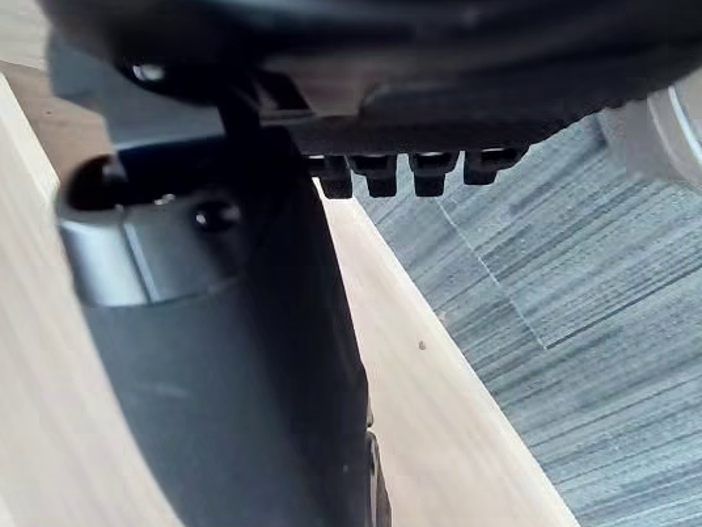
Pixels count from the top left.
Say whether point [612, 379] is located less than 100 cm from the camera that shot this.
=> yes
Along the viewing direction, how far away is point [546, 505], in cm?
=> ~56.3 cm
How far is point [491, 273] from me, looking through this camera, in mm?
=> ~592 mm
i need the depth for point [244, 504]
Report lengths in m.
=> ~0.060 m
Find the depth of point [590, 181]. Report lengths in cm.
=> ~50.7 cm
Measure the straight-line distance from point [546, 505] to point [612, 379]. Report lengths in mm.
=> ~209 mm
